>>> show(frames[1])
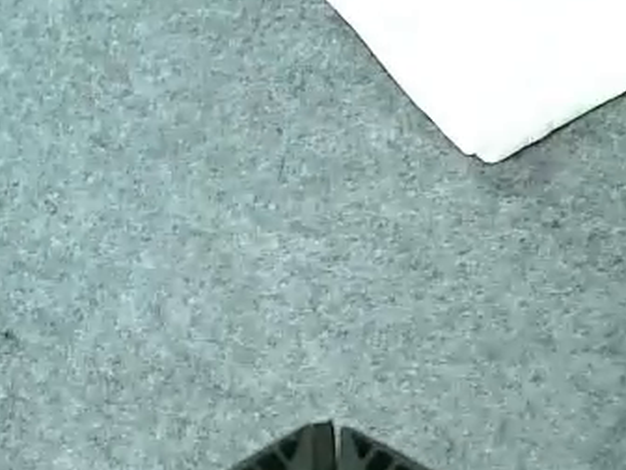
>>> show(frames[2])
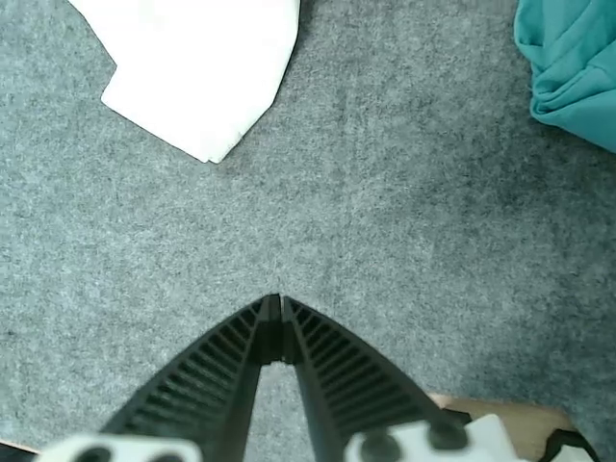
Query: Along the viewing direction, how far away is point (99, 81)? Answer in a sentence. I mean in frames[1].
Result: The distance from the camera to point (99, 81) is 0.328 meters.
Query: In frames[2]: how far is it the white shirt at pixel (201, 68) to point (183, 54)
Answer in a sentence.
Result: distance from the white shirt at pixel (201, 68) to point (183, 54) is roughly 0.013 meters
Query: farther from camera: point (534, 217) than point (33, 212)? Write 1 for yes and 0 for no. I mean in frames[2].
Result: 0
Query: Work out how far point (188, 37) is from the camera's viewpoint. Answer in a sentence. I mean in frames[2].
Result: The distance from the camera to point (188, 37) is 0.238 meters.
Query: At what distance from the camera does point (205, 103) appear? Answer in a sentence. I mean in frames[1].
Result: The depth of point (205, 103) is 0.308 meters.
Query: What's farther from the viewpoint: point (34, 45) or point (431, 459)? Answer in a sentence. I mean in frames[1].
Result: Depth comparison of point (34, 45) and point (431, 459): the farther is point (34, 45).
